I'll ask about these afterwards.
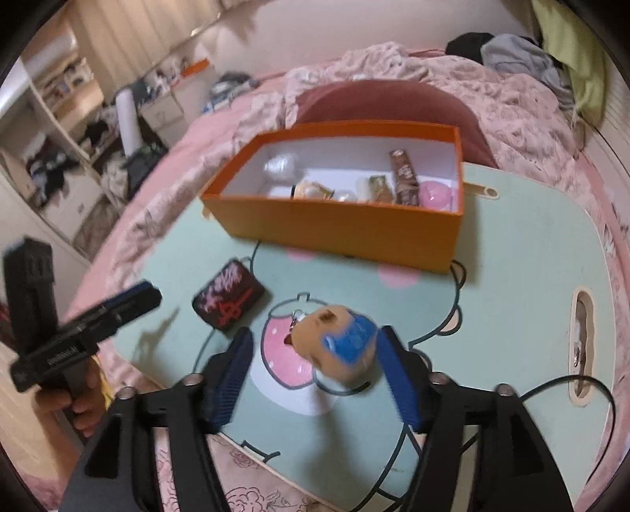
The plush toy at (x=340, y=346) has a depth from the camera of thirteen centimetres.
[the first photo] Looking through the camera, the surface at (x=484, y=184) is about twenty-one centimetres away.
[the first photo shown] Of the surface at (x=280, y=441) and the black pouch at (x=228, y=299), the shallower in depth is the surface at (x=280, y=441).
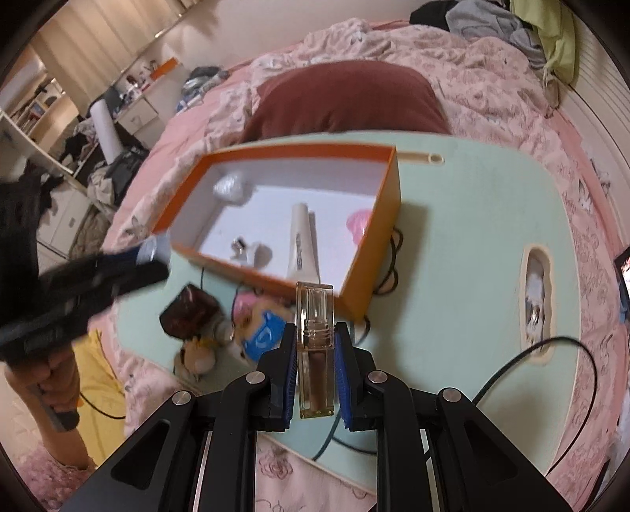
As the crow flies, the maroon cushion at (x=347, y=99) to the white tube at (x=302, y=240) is twenty-one centimetres.
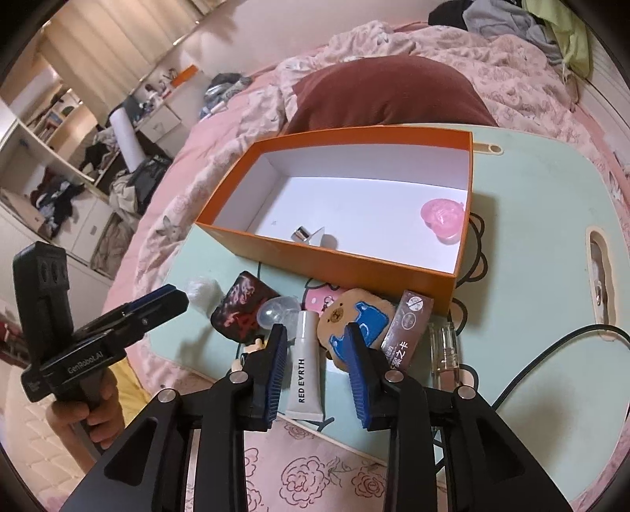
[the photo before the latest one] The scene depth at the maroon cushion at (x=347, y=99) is twenty-six centimetres.
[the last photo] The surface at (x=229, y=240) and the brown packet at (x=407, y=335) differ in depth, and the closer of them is the brown packet at (x=407, y=335).
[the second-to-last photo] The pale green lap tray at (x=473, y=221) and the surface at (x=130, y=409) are forty-four centimetres apart.
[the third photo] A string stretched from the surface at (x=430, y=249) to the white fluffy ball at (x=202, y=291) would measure twenty-three centimetres.
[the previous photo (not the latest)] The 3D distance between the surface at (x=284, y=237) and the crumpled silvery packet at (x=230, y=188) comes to ten centimetres.
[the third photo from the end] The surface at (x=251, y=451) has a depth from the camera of fourteen centimetres.
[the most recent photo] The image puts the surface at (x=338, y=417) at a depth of fifteen centimetres.
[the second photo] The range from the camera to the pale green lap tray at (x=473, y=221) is eighteen centimetres.
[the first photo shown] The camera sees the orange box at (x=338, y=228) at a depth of eighteen centimetres.
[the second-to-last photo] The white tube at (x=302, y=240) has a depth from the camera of twenty-two centimetres.
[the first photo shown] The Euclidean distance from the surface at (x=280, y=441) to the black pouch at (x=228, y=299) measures twelve centimetres.
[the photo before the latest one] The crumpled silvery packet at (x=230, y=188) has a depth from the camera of twenty-seven centimetres.
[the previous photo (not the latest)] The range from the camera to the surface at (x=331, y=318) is eleven centimetres.
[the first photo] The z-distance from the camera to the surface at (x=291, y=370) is seventeen centimetres.
